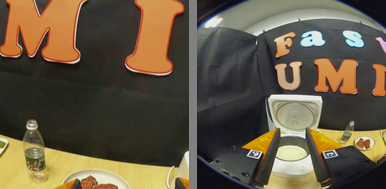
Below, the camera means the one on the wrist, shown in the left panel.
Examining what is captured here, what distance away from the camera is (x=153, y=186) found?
1.704ft

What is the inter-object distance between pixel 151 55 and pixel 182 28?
150 mm

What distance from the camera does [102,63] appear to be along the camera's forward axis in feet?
2.076

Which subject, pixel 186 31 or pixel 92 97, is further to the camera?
pixel 92 97

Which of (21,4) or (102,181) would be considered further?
(21,4)

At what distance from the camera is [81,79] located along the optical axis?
0.663 metres

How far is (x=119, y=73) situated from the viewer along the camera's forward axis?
0.628m

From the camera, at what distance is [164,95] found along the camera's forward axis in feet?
2.012

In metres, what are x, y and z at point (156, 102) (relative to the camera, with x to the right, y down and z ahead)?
(0.210, 0.029, 0.626)

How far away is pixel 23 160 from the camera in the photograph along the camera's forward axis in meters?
0.629

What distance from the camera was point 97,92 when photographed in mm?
665

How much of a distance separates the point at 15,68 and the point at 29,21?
0.214m

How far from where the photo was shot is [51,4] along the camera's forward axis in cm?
60.2

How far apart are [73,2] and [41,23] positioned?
0.469 ft

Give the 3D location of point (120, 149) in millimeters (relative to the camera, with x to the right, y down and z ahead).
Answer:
(95, 243, 705)

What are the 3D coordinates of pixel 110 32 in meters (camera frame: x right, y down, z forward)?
(0.048, -0.231, 0.597)

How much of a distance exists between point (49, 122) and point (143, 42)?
49.2 centimetres

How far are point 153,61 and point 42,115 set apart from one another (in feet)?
1.565

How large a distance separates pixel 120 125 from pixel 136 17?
432mm

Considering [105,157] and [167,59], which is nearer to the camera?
[167,59]

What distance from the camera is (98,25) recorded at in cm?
59.8
